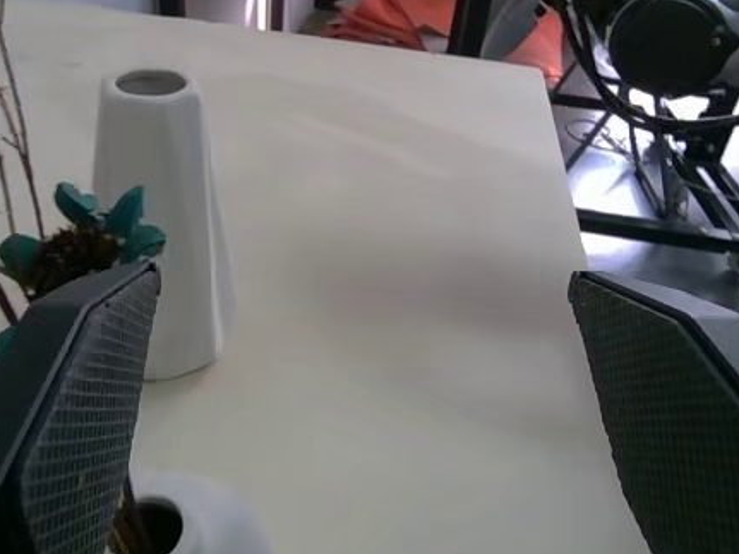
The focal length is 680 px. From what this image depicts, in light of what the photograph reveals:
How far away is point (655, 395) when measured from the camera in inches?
3.31

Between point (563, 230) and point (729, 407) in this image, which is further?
point (563, 230)

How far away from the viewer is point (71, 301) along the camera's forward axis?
7.9 centimetres

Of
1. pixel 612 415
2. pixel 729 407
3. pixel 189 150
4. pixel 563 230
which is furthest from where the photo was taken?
pixel 563 230

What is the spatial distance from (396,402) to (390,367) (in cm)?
2.5

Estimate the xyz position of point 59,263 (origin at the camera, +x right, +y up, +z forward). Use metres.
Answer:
(-0.087, 0.004, 0.183)

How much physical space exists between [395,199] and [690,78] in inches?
8.61

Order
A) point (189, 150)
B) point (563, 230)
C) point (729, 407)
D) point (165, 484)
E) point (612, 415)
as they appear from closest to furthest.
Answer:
point (729, 407) < point (612, 415) < point (165, 484) < point (189, 150) < point (563, 230)

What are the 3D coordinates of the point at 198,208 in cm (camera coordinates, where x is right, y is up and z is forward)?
(-7.5, 3.0, 29.0)

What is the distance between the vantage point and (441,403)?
13.91 inches

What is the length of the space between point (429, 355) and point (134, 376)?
0.298m

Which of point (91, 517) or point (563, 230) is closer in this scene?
point (91, 517)

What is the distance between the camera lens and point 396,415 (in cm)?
34.4

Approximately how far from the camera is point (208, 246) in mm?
302

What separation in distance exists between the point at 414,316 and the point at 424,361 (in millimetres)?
39

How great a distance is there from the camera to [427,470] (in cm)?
31.8

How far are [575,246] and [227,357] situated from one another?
262mm

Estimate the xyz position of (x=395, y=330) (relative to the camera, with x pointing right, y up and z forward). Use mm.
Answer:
(14, -31, 396)

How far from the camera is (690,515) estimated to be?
76 millimetres

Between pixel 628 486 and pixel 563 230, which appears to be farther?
pixel 563 230

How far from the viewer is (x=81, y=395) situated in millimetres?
70

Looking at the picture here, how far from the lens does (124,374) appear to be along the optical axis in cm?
8.7

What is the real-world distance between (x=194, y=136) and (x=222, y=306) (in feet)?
0.336
